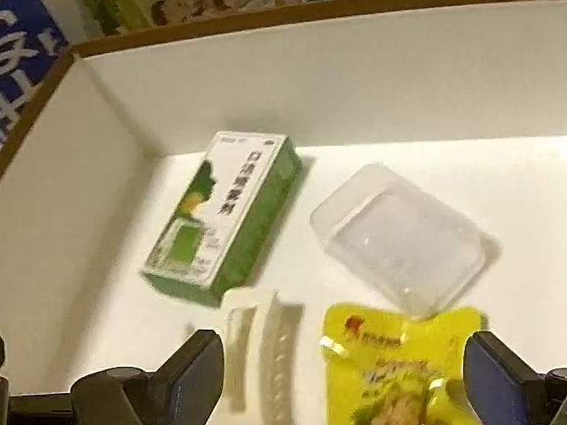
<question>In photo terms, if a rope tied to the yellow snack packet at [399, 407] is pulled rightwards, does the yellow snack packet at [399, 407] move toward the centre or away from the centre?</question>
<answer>away from the centre</answer>
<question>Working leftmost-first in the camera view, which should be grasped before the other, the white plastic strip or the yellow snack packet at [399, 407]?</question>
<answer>the white plastic strip</answer>
